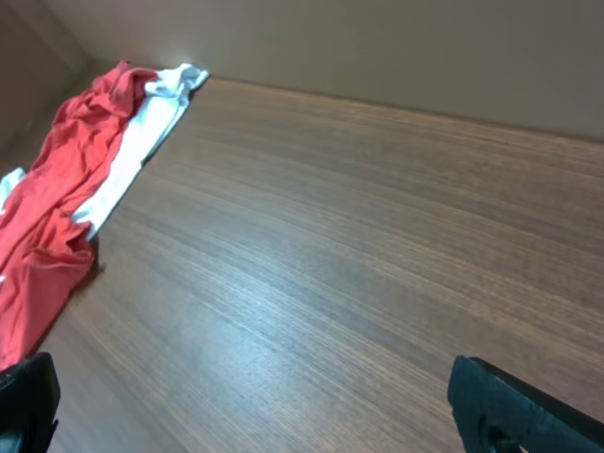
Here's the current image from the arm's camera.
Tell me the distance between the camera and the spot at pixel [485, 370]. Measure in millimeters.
87

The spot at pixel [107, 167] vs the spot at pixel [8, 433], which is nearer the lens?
spot at pixel [8, 433]

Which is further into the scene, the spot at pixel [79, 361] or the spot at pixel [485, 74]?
spot at pixel [79, 361]

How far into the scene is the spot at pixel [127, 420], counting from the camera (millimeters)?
351

